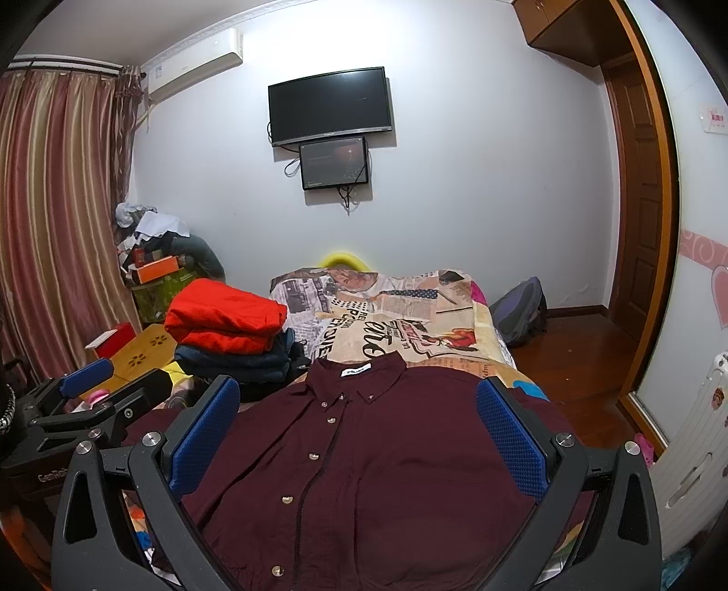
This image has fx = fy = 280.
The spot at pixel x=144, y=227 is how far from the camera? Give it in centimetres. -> 134.1 centimetres
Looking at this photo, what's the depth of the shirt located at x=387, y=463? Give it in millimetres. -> 285 millimetres
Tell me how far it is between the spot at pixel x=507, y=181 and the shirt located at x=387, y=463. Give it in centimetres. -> 169.6 centimetres
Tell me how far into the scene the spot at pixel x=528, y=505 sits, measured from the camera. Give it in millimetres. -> 188 millimetres
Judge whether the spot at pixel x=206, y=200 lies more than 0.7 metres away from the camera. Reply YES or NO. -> YES
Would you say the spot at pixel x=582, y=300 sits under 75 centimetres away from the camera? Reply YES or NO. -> NO
